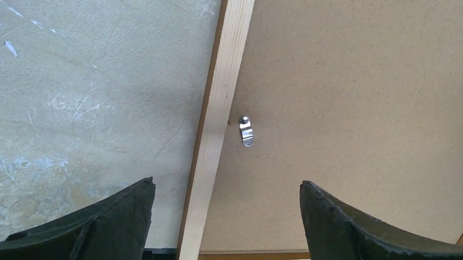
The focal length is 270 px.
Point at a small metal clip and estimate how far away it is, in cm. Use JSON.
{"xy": [246, 129], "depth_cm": 19.8}
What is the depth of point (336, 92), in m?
0.203
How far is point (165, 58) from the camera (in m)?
0.165
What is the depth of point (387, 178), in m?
0.257
